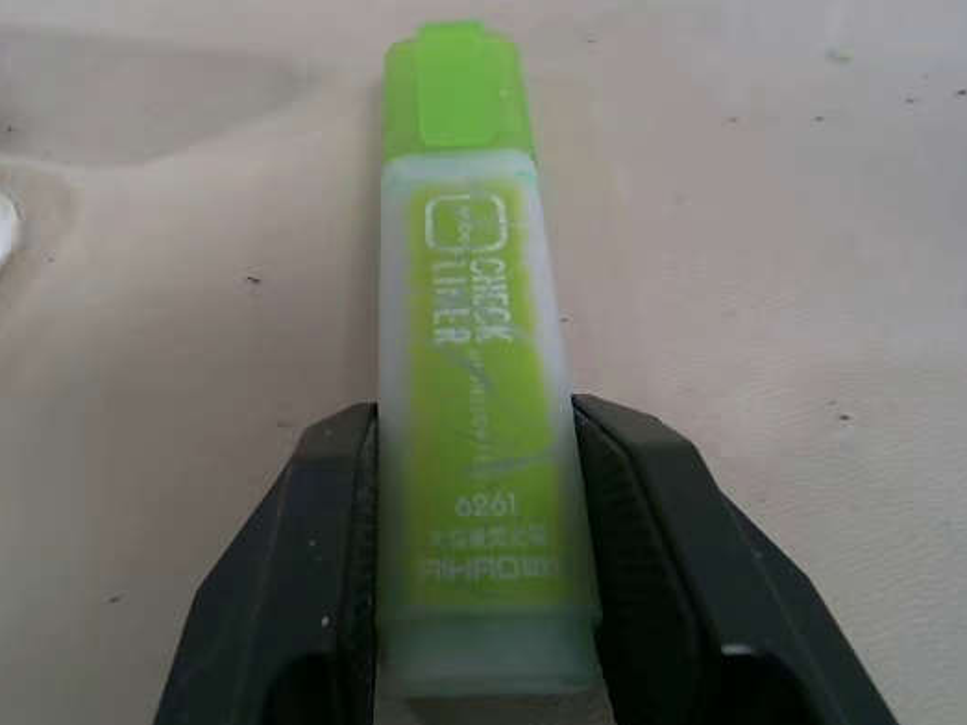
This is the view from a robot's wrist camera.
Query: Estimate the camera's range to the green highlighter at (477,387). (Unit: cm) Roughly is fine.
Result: I'd estimate 9cm.
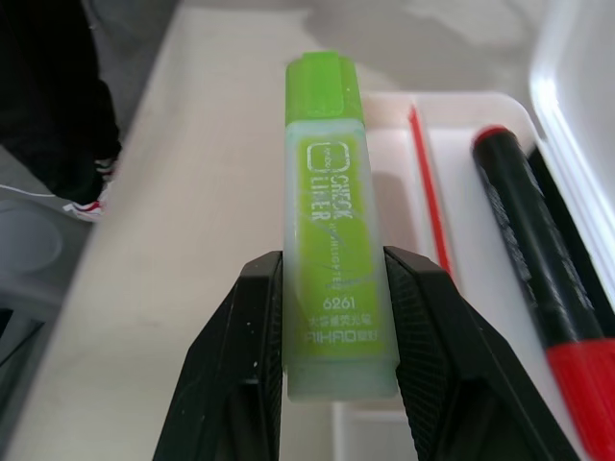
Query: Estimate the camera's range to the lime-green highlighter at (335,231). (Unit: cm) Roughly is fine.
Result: I'd estimate 9cm.
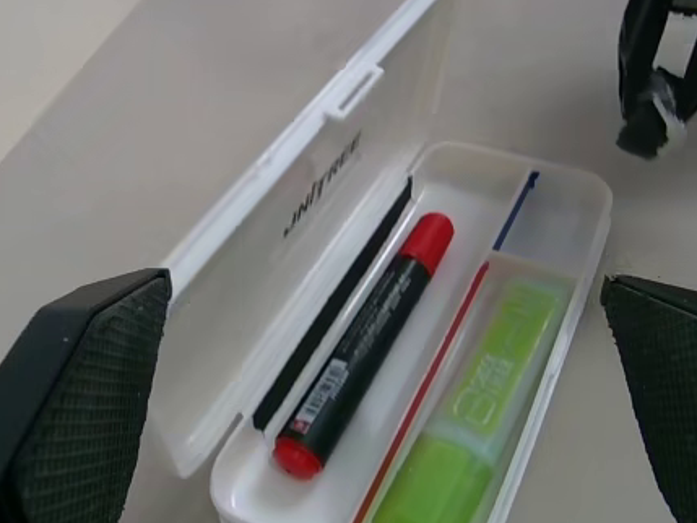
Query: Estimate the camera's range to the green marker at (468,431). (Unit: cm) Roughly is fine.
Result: I'd estimate 21cm.
